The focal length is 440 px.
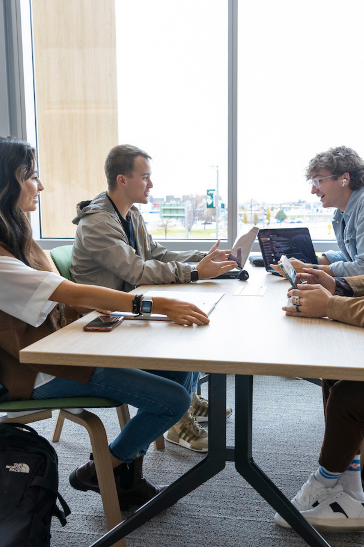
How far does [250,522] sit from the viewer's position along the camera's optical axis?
1529 millimetres

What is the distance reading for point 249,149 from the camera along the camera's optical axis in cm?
317

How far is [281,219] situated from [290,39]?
4.00 feet

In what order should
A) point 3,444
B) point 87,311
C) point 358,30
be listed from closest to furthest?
1. point 3,444
2. point 87,311
3. point 358,30

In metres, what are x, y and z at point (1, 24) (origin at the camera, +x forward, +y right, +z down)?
(3.29, -1.34, -1.85)

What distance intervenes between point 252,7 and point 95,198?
198cm

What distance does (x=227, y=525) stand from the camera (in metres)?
1.52

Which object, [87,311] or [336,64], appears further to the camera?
[336,64]

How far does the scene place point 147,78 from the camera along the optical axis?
10.6 ft

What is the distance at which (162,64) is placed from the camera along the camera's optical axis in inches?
126

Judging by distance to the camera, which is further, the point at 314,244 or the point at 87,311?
the point at 314,244

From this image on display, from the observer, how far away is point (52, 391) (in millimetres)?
1323

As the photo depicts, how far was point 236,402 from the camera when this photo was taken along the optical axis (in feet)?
4.63

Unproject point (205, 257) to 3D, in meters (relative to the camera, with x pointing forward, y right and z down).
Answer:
(2.07, 0.11, -0.07)

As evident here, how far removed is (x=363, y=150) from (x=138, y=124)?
1592 millimetres

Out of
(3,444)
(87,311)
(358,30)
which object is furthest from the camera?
(358,30)

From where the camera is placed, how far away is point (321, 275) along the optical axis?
157 cm

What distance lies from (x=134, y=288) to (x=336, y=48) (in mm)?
2218

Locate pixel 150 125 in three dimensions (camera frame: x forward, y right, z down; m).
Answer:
(3.25, -0.23, -1.09)

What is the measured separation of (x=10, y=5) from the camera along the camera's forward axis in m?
3.29

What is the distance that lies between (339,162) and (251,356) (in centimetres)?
151

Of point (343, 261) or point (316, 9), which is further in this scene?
point (316, 9)

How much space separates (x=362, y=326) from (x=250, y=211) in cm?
208
